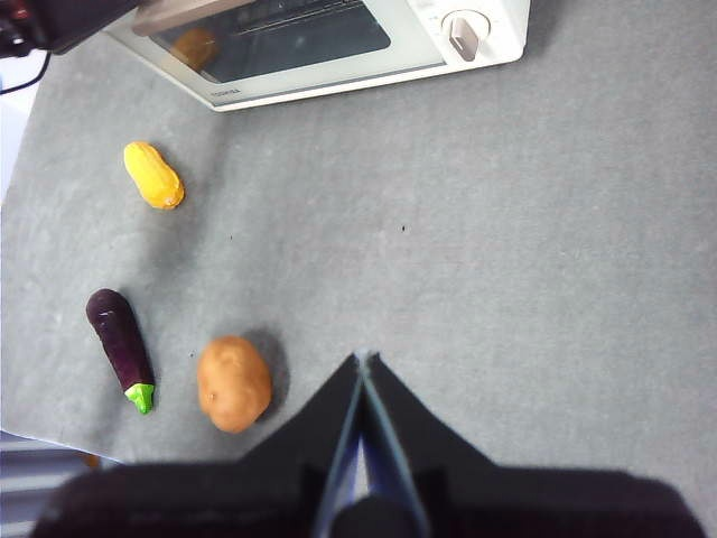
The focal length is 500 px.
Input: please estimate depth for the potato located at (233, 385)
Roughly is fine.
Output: About 0.45 m.
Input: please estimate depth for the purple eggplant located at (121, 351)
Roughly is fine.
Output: About 0.57 m.
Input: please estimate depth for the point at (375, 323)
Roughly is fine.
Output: About 0.45 m.
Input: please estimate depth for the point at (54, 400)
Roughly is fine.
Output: About 0.65 m.
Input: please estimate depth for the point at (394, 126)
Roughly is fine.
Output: About 0.50 m.
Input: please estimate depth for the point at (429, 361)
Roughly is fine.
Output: About 0.42 m.
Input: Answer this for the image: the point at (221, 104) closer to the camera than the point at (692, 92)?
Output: No.
